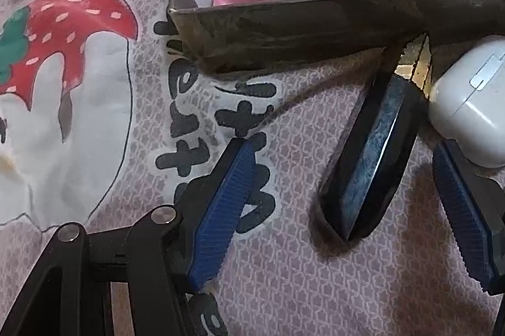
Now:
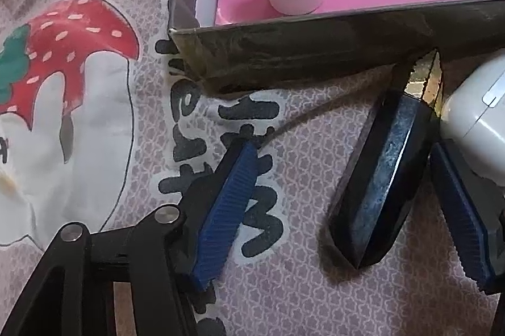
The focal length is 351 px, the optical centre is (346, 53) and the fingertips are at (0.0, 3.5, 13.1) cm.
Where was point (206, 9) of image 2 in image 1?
out of view
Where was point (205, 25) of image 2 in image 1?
[204, 5]
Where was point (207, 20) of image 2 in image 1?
[205, 1]
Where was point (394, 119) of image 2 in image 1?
[383, 98]
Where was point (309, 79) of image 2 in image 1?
[302, 60]
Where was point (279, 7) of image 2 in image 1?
out of view
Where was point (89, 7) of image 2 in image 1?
out of view
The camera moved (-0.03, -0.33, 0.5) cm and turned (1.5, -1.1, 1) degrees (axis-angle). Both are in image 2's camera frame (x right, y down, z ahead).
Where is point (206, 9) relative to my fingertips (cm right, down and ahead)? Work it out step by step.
In image 1: out of view, so can't triangulate
Estimated depth ≈ 14.3 cm
Right of the camera ≈ -6.1 cm
Down from the camera ≈ -1.9 cm
Offset = (right, down, depth) - fingertips = (-6.1, -1.9, 14.3) - (0.0, 3.5, 13.1) = (-6.1, -5.4, 1.2) cm
Between the fingers? no
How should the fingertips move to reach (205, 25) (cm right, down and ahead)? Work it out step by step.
In image 1: (204, 5)
Lens distortion: small
With the camera's turn undone = (204, 5) rotated by (-1.5, 1.1, -1) degrees = (211, 17)
Disparity in y = 17 - 25 = -8 px, too small to triangulate
Estimated depth ≈ 13.7 cm
Right of the camera ≈ -5.8 cm
Down from the camera ≈ -1.2 cm
Offset = (right, down, depth) - fingertips = (-5.8, -1.2, 13.7) - (0.0, 3.5, 13.1) = (-5.8, -4.7, 0.6) cm
Between the fingers? no
